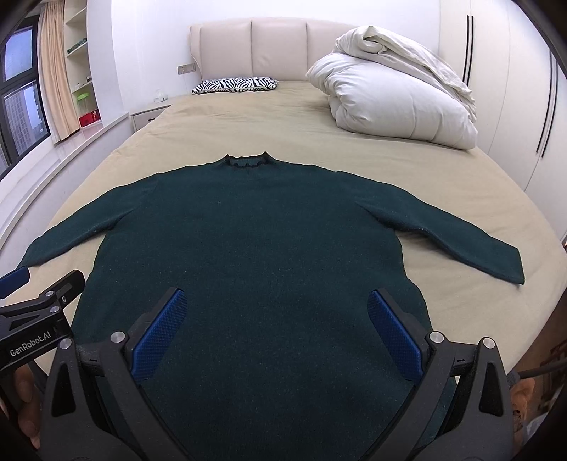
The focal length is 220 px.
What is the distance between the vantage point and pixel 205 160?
468 mm

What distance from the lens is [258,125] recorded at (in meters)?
0.65

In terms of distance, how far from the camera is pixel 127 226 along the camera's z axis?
0.991ft

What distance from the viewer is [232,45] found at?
4.070 ft

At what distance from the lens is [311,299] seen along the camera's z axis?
0.745ft

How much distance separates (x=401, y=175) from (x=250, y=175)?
336mm

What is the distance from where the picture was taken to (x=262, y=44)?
124.4 centimetres

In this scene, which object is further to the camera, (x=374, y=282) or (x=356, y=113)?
(x=356, y=113)

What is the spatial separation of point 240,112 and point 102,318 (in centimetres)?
82.2

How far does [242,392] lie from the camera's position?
15.6 cm

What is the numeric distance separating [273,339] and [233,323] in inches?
1.76

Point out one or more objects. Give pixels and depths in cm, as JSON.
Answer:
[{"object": "fuzzy dark-green sweater", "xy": [255, 231], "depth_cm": 30.3}]

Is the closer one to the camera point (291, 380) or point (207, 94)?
point (291, 380)

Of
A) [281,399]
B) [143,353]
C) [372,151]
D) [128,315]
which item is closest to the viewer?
[143,353]

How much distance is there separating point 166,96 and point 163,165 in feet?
5.81

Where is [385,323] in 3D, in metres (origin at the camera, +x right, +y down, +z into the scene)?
(0.051, 0.045, 0.090)

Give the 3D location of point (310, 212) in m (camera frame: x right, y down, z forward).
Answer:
(0.048, -0.028, 0.332)

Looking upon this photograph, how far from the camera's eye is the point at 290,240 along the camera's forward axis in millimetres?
290
